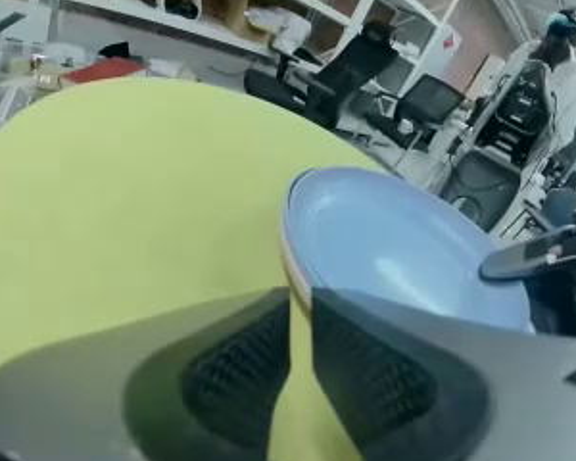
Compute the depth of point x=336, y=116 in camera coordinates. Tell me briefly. Roughly 1515 millimetres.
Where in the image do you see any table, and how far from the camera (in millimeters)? x=104, y=216, 206 millimetres
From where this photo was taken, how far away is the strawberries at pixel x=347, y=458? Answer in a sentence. I'd need a view that shows the strawberries, and this one doesn't.
